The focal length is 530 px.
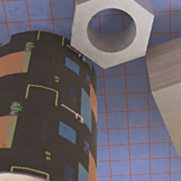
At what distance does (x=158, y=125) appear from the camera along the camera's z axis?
0.321 meters

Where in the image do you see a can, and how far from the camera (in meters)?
[31, 138], 0.204 meters

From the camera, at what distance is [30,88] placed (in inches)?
9.18

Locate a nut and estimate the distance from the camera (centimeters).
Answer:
(116, 43), 27.9 centimeters

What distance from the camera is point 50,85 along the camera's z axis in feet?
0.784

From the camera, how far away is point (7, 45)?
0.898 ft

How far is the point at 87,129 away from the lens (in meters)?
0.235

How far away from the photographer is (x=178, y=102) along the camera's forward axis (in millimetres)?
259

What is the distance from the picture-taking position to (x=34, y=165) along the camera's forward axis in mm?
192

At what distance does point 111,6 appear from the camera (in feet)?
0.842
